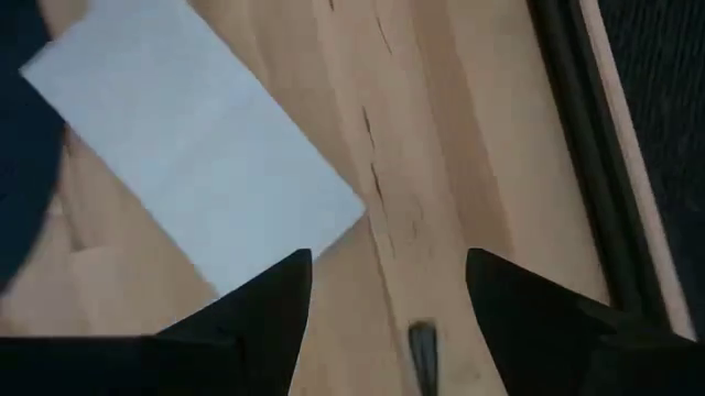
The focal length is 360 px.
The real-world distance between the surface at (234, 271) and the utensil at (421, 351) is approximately 5.5 inches.
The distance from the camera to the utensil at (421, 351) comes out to 9.5 inches.
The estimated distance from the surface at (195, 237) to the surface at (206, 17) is 6.2 inches.
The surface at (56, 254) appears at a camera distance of 10.3 inches.
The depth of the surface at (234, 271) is 9.9 inches.
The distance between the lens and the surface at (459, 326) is 9.4 inches.
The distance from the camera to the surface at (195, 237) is 9.9 inches.
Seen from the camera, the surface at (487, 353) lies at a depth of 9.4 inches.
